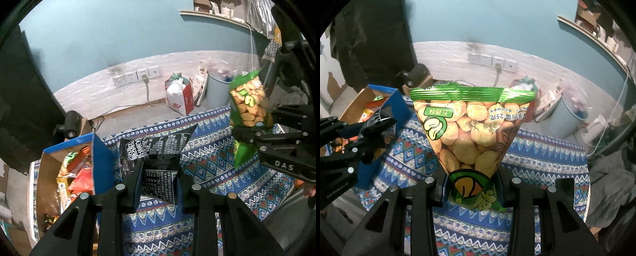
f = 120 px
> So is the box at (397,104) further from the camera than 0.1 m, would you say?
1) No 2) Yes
2
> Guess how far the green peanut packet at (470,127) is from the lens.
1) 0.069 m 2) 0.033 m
1
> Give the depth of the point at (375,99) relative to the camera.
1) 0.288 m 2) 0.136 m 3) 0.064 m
1
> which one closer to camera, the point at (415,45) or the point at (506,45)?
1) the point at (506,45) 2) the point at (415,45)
1
